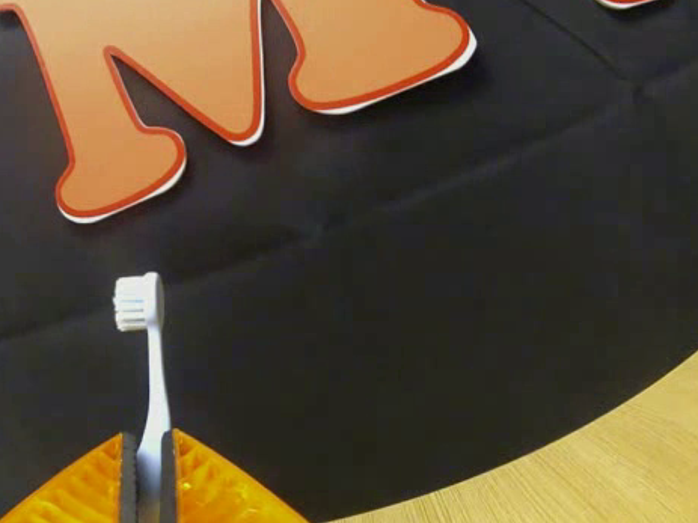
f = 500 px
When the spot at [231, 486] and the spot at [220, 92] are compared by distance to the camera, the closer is the spot at [231, 486].
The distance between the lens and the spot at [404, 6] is 0.31 m.
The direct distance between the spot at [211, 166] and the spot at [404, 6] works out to 0.20 m.
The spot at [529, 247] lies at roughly 0.35 m from the camera.
